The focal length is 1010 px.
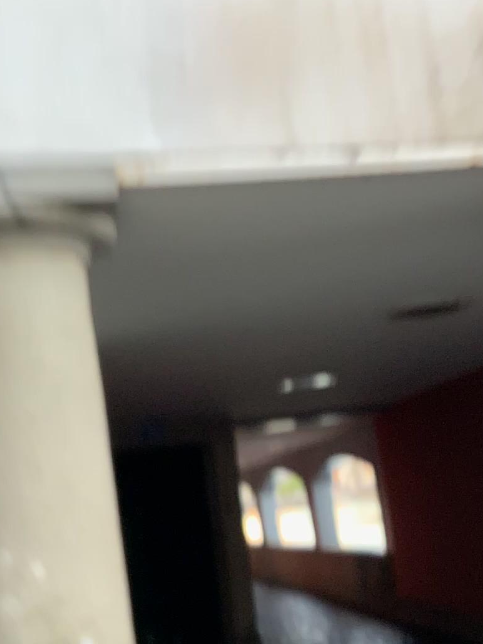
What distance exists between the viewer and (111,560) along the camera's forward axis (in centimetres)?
221

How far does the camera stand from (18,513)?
211 centimetres

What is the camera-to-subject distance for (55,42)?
2.31 meters

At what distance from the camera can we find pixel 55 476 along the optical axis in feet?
7.04

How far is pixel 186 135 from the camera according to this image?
91.1 inches

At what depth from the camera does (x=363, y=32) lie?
245cm

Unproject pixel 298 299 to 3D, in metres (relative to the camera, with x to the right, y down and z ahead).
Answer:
(0.24, -0.09, 4.16)

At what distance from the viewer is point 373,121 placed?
2421 mm

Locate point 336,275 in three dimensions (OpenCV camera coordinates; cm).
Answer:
(36, -17, 380)

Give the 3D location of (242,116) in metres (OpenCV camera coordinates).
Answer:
(0.00, -0.47, 2.36)

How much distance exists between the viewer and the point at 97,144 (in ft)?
7.37

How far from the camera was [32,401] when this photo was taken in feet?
7.06
